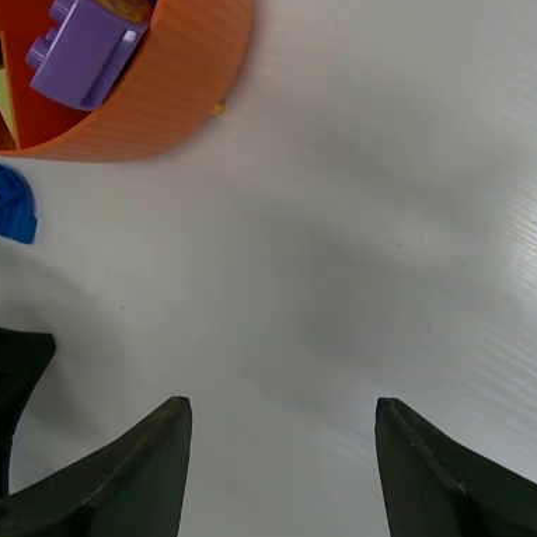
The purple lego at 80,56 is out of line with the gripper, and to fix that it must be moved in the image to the right.
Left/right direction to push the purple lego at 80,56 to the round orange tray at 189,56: right.
